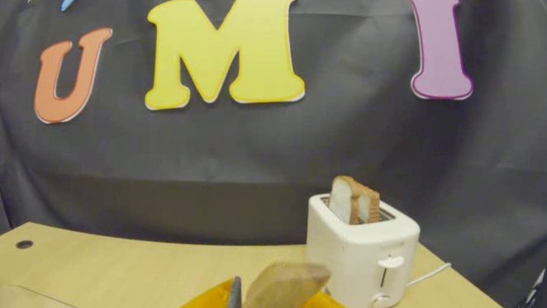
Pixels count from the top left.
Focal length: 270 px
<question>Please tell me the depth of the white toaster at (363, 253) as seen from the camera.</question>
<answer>29.4cm</answer>
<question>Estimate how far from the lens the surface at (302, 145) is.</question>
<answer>50.9cm</answer>
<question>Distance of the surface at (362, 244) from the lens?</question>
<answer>29.3cm</answer>
